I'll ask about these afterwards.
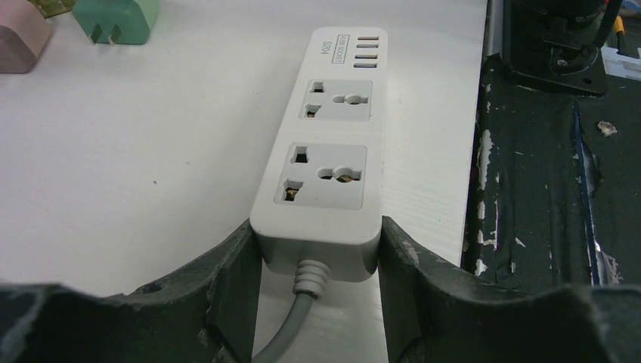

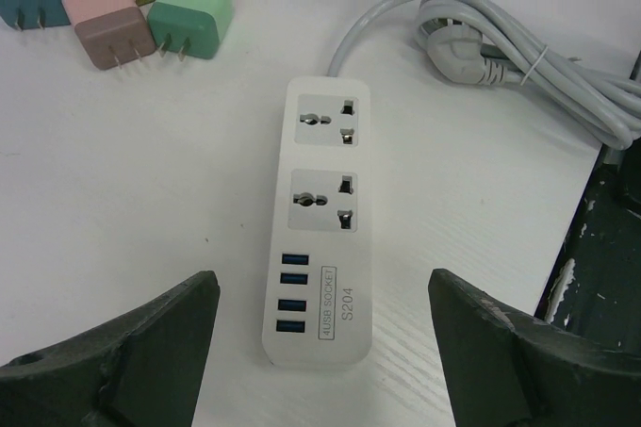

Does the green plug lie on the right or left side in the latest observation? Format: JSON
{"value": "left"}

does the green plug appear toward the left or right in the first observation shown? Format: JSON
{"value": "left"}

